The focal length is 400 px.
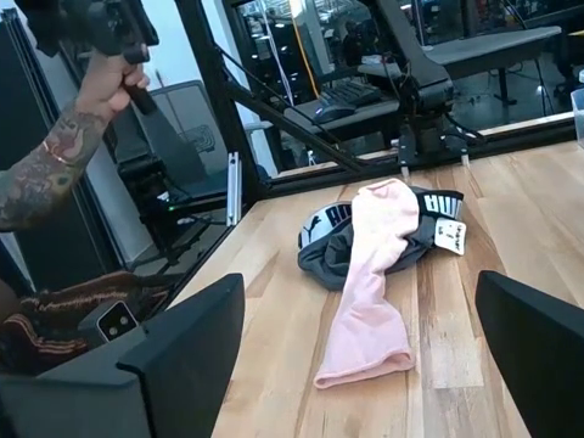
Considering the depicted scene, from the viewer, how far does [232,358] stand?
9.8cm

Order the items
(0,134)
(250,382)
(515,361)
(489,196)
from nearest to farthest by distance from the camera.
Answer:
(515,361), (250,382), (489,196), (0,134)

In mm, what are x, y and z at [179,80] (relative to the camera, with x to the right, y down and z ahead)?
(-768, -952, 2810)

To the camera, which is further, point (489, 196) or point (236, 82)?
point (236, 82)

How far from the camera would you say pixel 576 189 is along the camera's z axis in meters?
0.472

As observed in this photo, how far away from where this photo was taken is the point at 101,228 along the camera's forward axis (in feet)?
7.300

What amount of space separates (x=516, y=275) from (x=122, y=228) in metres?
2.332

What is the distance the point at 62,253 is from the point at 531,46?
7.334 ft

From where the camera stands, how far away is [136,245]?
2.401 meters

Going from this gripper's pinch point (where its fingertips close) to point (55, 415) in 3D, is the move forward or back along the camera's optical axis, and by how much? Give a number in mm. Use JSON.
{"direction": "back", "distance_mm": 63}

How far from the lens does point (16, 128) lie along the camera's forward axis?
171.0 cm

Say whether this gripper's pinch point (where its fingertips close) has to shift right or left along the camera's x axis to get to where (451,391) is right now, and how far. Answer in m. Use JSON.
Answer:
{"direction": "right", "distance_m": 0.093}

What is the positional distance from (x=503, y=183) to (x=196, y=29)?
0.585 meters

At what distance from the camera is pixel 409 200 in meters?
0.461

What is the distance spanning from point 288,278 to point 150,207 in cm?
51.1

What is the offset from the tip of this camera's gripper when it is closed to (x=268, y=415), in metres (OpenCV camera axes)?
(-0.038, 0.133, 0.199)

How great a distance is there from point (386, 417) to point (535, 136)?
60.1 centimetres

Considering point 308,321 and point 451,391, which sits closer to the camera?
point 451,391

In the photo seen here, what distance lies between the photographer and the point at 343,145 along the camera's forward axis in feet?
3.598

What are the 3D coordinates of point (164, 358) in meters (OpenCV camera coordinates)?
(-0.021, 0.023, 0.066)

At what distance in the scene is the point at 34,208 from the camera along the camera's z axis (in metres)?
0.582

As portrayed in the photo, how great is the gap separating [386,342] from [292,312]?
5.00 inches

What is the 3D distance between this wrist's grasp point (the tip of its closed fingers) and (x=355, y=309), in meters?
0.269

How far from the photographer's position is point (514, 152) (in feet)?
2.156

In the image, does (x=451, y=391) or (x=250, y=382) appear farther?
(x=250, y=382)

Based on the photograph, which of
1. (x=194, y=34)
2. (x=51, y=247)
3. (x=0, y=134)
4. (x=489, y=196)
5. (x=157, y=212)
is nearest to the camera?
(x=489, y=196)

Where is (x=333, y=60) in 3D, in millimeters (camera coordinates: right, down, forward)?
(331, -1230, 3058)
